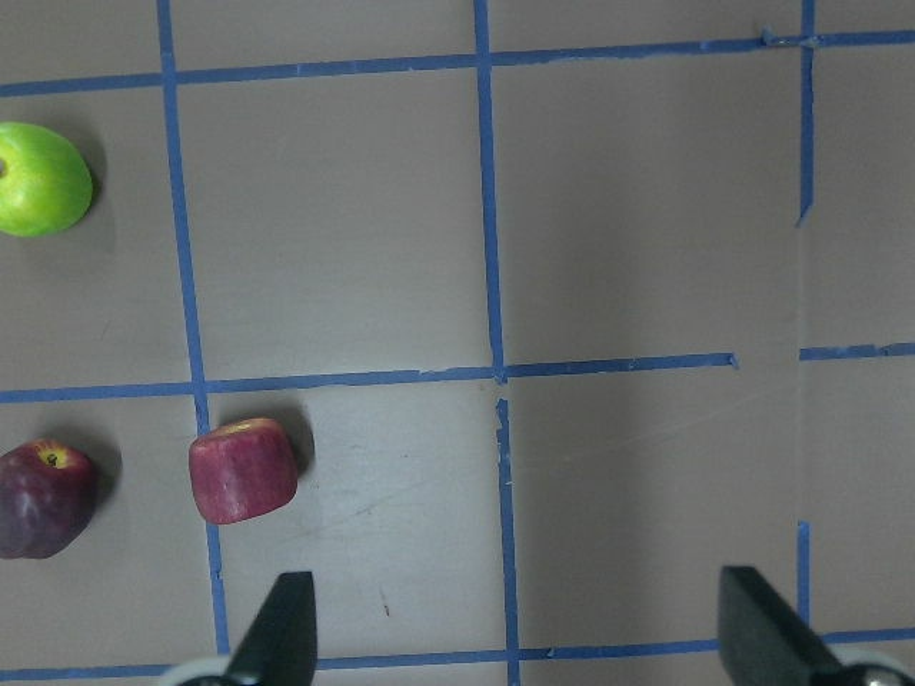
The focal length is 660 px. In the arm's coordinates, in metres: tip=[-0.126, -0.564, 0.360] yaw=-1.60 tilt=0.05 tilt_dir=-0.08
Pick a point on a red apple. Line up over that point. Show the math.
Red apple: pixel (245, 469)
Going straight down, the gripper lands at: (479, 389)
Error right in the image ≈ -0.169 m
Error up in the image ≈ -0.046 m
Image right, in the arm's axes = (cos(yaw), sin(yaw)) = (cos(-1.60), sin(-1.60)) = (-0.029, -1.000)
Image up, in the arm's axes = (-sin(yaw), cos(yaw)) = (1.000, -0.029)
Move = error right × image right + error up × image up = -0.169 × (-0.029, -1.000) + (-0.046) × (1.000, -0.029) = (-0.041, 0.170) m
New position = tip + move = (-0.126, -0.564) + (-0.041, 0.170) = (-0.167, -0.394) m
Distance to move = √((-0.041)² + 0.170²) = 0.175 m
Lined up already (within 0.02 m)? 0.175 ≥ 0.02, so no
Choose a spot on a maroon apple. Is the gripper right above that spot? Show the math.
Maroon apple: pixel (46, 495)
Going straight down, the gripper lands at: (479, 389)
Error right in the image ≈ -0.316 m
Error up in the image ≈ -0.064 m
Image right, in the arm's axes = (cos(yaw), sin(yaw)) = (cos(-1.60), sin(-1.60)) = (-0.029, -1.000)
Image up, in the arm's axes = (-sin(yaw), cos(yaw)) = (1.000, -0.029)
Move = error right × image right + error up × image up = -0.316 × (-0.029, -1.000) + (-0.064) × (1.000, -0.029) = (-0.055, 0.318) m
New position = tip + move = (-0.126, -0.564) + (-0.055, 0.318) = (-0.181, -0.246) m
Distance to move = √((-0.055)² + 0.318²) = 0.323 m
Lined up (within 0.02 m)? 0.323 ≥ 0.02, so no
